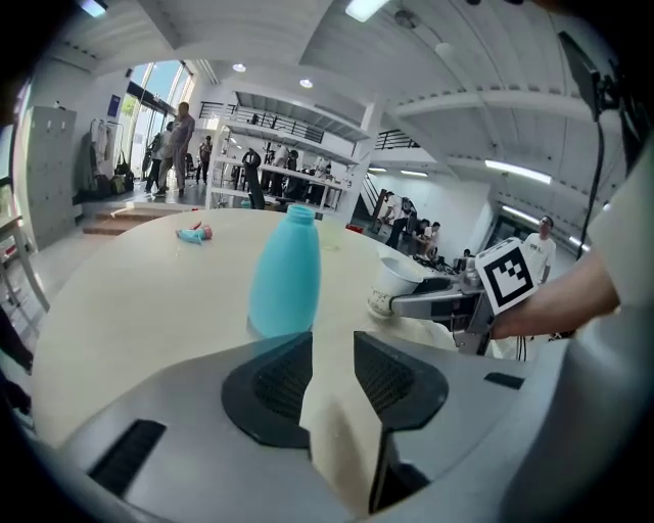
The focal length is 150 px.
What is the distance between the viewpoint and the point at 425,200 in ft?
15.495

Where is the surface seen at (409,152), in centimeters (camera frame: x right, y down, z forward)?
(257.2, -350.8, 410.4)

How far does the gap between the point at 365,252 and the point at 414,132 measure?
359.1 cm

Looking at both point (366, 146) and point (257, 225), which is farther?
point (366, 146)

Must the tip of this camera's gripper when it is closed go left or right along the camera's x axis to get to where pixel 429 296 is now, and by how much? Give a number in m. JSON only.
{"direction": "right", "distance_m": 0.116}

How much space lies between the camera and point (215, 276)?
21.5 centimetres

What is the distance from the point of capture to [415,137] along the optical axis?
8.196ft

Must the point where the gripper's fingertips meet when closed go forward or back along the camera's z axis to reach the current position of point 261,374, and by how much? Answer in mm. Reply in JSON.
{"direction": "back", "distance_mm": 48}

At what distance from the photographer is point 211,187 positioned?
1.420 m

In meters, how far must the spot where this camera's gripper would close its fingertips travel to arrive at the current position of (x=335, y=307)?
0.130

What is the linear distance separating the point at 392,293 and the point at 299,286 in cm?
14.5

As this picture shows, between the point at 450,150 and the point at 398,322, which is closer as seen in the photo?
the point at 398,322

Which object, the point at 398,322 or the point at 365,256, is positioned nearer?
the point at 398,322

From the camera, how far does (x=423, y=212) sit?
4.820m

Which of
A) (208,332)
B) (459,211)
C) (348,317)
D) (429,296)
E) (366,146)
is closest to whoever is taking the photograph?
(208,332)

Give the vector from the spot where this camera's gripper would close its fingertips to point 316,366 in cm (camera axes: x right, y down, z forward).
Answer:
(-2.3, 5.9, 3.4)

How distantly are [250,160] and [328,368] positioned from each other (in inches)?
64.45

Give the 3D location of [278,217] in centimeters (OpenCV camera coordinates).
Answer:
(-22.9, -19.2, 65.1)

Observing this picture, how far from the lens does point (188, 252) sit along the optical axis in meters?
0.239

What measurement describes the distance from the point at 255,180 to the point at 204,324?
1561 mm

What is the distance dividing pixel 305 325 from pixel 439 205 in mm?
5834

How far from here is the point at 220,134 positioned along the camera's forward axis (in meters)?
1.186

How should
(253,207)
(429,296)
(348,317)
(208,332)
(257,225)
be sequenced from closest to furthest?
1. (208,332)
2. (429,296)
3. (348,317)
4. (257,225)
5. (253,207)

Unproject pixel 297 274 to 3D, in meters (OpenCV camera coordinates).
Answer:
(-0.028, 0.012, 0.132)

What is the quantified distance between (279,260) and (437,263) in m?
4.897

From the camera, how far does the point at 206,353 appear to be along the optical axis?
11.5 centimetres

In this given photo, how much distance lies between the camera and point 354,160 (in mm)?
1946
